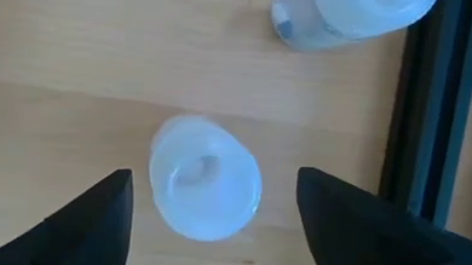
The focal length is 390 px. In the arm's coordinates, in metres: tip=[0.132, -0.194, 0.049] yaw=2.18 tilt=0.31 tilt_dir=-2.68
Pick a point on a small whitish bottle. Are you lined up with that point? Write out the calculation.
Small whitish bottle: at (205, 176)
Where the gripper would land: (218, 177)
Offset right in the image ≈ -0.004 m
Offset up in the image ≈ 0.001 m
Image right, in the arm's axes = (cos(yaw), sin(yaw)) = (cos(2.18), sin(2.18)) = (-0.572, 0.820)
Image up, in the arm's axes = (-sin(yaw), cos(yaw)) = (-0.820, -0.572)
Move = offset right × image right + offset up × image up = -0.004 × (-0.572, 0.820) + 0.001 × (-0.820, -0.572) = (0.001, -0.004) m
New position = tip + move = (0.132, -0.194) + (0.001, -0.004) = (0.133, -0.198) m
Length of the move = √(0.001² + (-0.004)²) = 0.004 m
Lined up (within 0.02 m)? 0.004 < 0.02, so yes
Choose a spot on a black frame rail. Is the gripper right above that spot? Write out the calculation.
Black frame rail: at (452, 61)
Where the gripper would land: (218, 177)
Offset right in the image ≈ 0.106 m
Offset up in the image ≈ 0.040 m
Image right, in the arm's axes = (cos(yaw), sin(yaw)) = (cos(2.18), sin(2.18)) = (-0.572, 0.820)
Image up, in the arm's axes = (-sin(yaw), cos(yaw)) = (-0.820, -0.572)
Move = offset right × image right + offset up × image up = 0.106 × (-0.572, 0.820) + 0.040 × (-0.820, -0.572) = (-0.093, 0.064) m
New position = tip + move = (0.132, -0.194) + (-0.093, 0.064) = (0.039, -0.130) m
Length of the move = √((-0.093)² + 0.064²) = 0.113 m
Lined up (within 0.02 m)? 0.113 ≥ 0.02, so no
